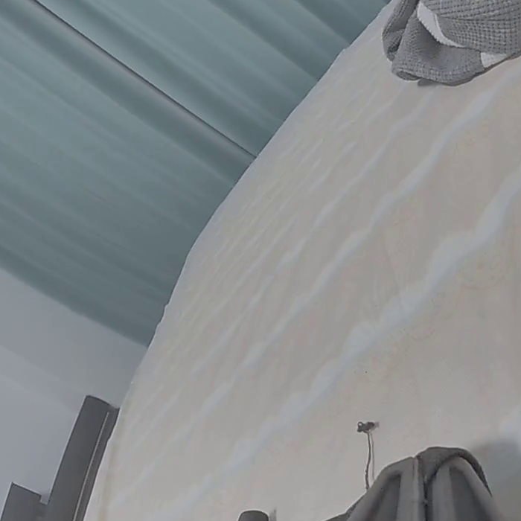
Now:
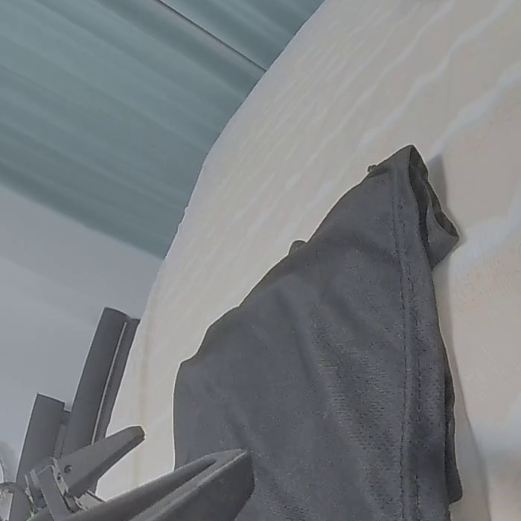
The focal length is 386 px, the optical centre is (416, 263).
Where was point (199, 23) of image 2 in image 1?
[187, 106]
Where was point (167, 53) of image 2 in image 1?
[154, 137]
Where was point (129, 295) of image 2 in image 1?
[113, 385]
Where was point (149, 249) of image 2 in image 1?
[136, 338]
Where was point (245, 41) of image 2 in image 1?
[236, 126]
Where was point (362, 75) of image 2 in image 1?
[350, 200]
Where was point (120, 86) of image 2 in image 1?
[106, 168]
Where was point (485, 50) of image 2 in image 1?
out of view
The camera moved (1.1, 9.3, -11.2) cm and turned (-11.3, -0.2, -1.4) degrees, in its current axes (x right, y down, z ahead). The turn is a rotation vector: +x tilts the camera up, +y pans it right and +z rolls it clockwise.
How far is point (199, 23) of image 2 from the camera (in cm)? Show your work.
Same point in image 1: (187, 106)
Lens distortion: too large to triangulate
Depth by eye ≈ 126.0 cm
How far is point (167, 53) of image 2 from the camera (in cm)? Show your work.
Same point in image 1: (154, 137)
Lens distortion: too large to triangulate
Depth by eye ≈ 133.3 cm
